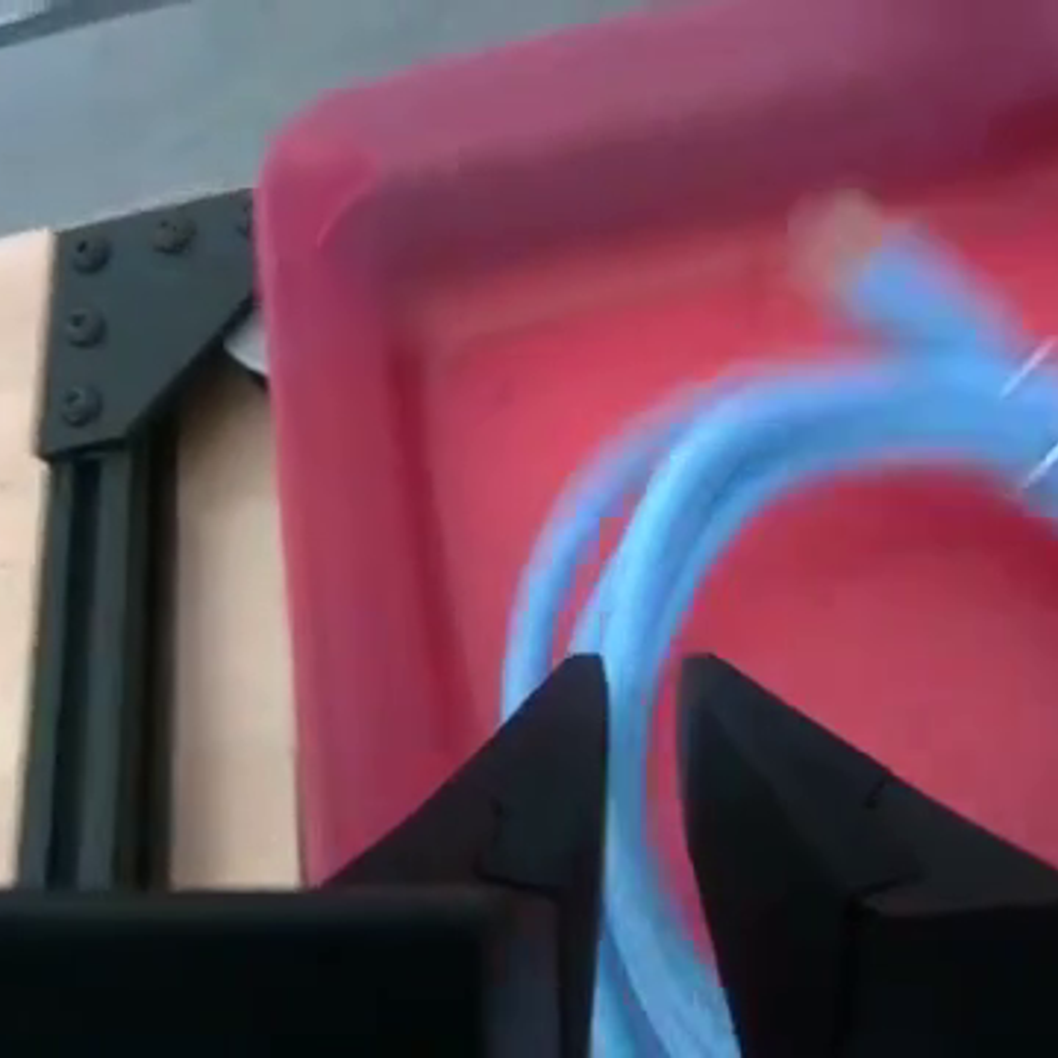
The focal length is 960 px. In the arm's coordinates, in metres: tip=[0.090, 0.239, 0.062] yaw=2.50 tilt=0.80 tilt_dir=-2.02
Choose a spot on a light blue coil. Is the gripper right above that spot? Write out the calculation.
Light blue coil: pixel (630, 900)
Going straight down, the gripper lands at: (689, 801)
Offset right in the image ≈ -0.006 m
Offset up in the image ≈ -0.018 m
Image right, in the arm's axes = (cos(yaw), sin(yaw)) = (cos(2.50), sin(2.50)) = (-0.801, 0.598)
Image up, in the arm's axes = (-sin(yaw), cos(yaw)) = (-0.598, -0.801)
Move = offset right × image right + offset up × image up = -0.006 × (-0.801, 0.598) + (-0.018) × (-0.598, -0.801) = (0.016, 0.011) m
Goal = tip + move = (0.090, 0.239) + (0.016, 0.011) = (0.106, 0.250) m
Length of the move = √(0.016² + 0.011²) = 0.019 m
Lined up (within 0.02 m)? 0.019 < 0.02, so yes
